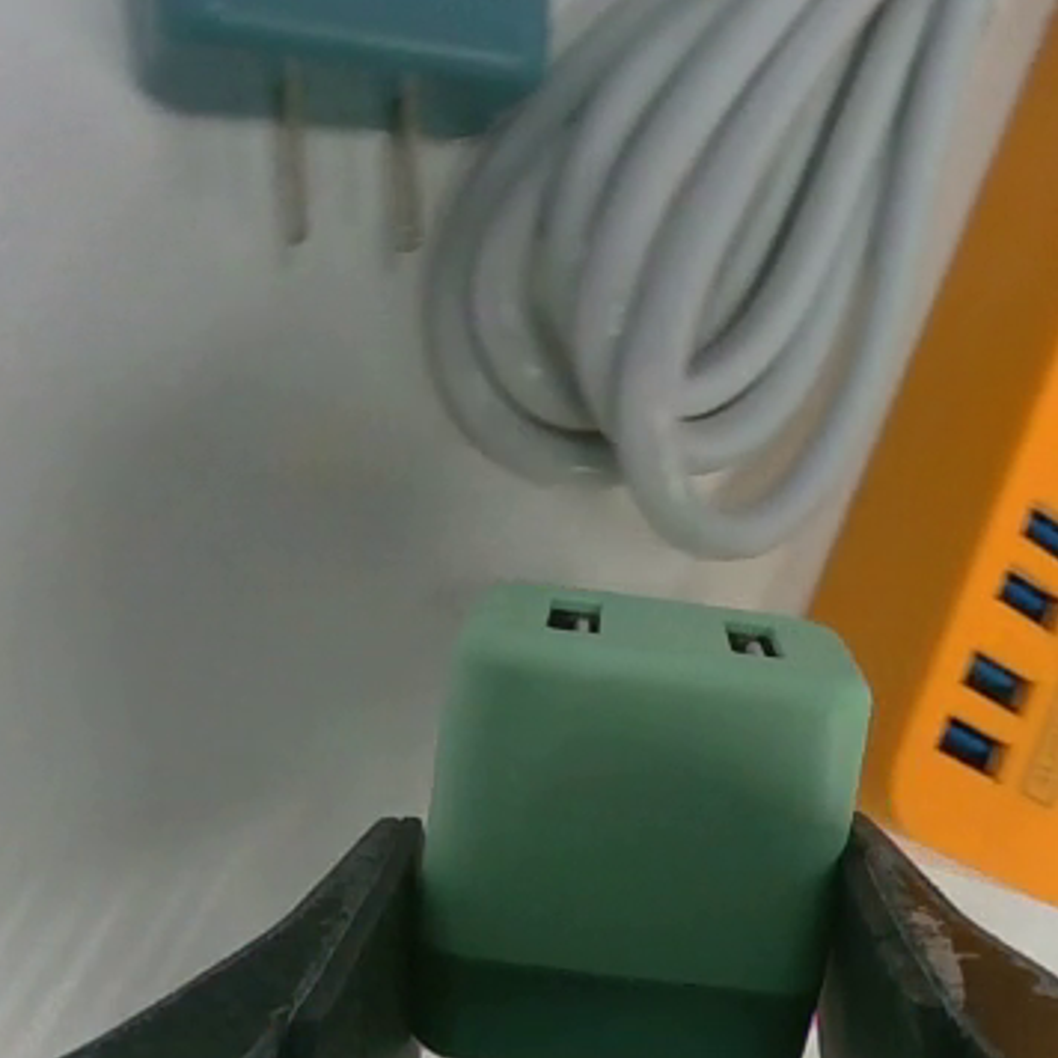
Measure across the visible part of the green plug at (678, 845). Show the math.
Physical size ≈ 3.8 cm
Endpoints: (432, 813), (833, 866)
Apparent size = sqrt((833 - 432)^2 + (866 - 813)^2) = 404 px
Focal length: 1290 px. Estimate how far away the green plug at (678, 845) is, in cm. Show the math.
Depth = focal length * physical size / apparent size = 1290 * 3.8 / 404 = 12.1 cm
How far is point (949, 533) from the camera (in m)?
0.17
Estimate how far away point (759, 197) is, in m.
0.16
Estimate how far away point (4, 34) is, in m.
0.13
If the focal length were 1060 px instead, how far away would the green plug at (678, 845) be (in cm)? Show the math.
Depth = focal length * physical size / apparent size = 1060 * 3.8 / 404 = 10.0 cm
